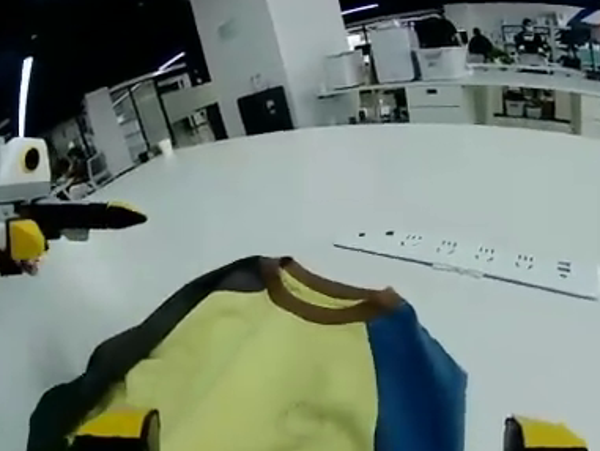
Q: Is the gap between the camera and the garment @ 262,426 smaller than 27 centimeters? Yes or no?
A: Yes
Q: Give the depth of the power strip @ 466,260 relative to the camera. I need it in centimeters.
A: 29.5 centimeters
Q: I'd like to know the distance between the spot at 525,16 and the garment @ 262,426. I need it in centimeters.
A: 609.6 centimeters
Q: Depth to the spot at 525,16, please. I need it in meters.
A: 3.645 meters
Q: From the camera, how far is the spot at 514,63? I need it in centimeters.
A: 366.7 centimeters
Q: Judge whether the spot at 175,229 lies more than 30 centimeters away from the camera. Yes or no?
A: Yes
